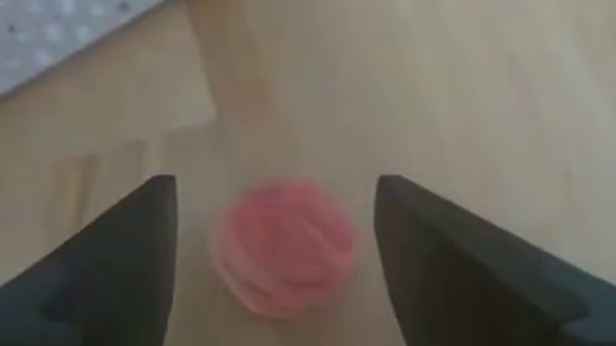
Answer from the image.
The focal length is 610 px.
estimated width of the round pink fruit located at (285, 246) ... 1.2 inches
